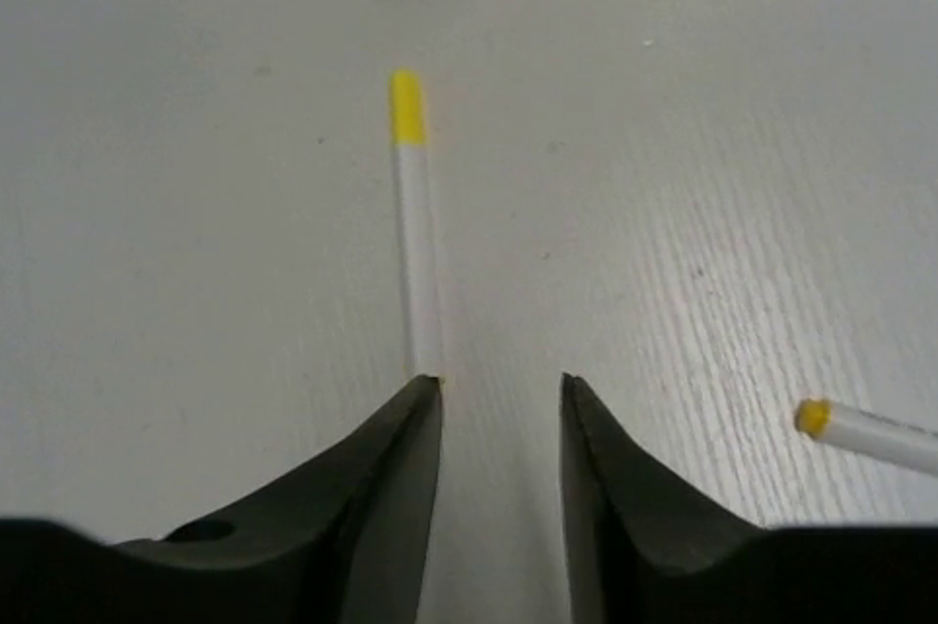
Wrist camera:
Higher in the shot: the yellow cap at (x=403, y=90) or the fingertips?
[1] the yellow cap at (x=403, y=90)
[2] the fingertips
1

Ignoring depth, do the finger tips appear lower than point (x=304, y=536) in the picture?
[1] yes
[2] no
2

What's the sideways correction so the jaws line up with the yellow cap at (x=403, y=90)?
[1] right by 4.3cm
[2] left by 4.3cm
2

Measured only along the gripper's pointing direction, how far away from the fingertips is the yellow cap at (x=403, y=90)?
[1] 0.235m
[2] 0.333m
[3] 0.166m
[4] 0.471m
3

